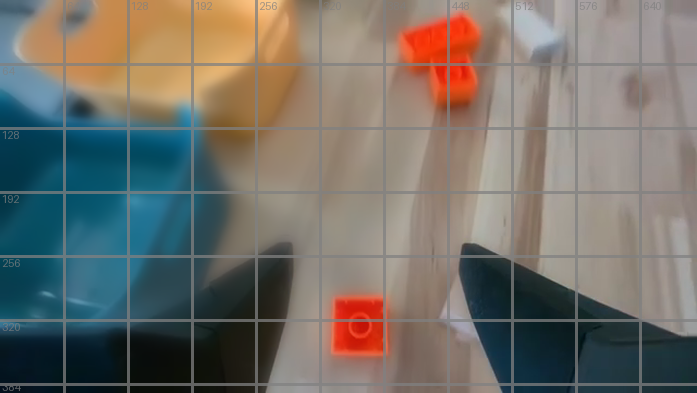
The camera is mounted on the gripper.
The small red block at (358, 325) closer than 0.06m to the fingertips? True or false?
False
